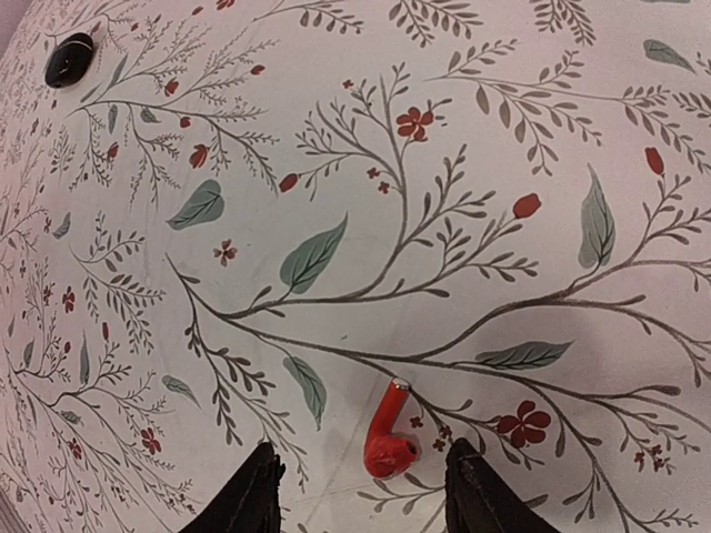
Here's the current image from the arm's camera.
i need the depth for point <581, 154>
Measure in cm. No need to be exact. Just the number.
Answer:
10
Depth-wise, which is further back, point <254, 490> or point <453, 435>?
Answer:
point <453, 435>
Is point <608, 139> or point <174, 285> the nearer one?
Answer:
point <608, 139>
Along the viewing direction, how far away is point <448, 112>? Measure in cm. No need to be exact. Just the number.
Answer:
12
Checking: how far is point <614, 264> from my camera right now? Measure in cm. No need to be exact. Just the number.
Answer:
10
